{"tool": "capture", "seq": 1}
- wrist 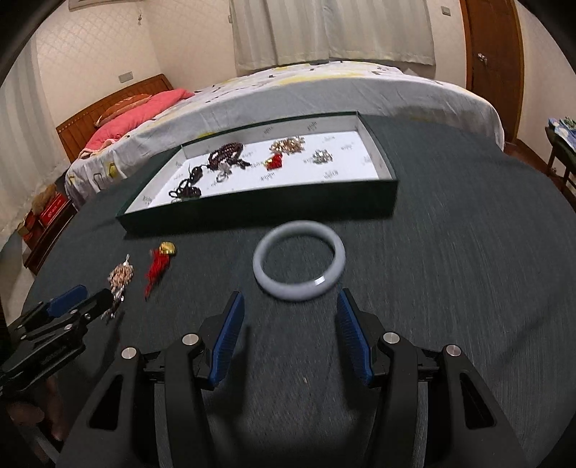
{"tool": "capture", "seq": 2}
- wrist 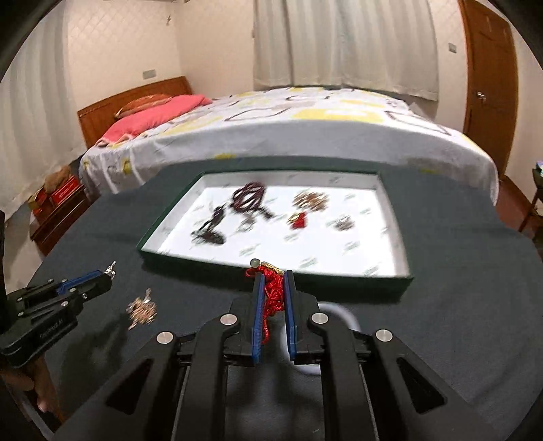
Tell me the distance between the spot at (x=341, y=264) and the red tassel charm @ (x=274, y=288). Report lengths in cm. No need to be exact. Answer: 13
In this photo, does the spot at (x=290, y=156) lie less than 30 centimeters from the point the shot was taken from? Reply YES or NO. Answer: NO.
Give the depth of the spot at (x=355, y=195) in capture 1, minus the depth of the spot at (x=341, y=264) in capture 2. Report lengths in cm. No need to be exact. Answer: -5
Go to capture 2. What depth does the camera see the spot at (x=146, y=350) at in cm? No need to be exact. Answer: 5
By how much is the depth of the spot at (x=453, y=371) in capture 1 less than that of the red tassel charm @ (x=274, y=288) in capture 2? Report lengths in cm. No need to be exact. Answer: 7
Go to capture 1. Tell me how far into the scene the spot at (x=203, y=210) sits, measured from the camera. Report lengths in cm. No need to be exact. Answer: 20
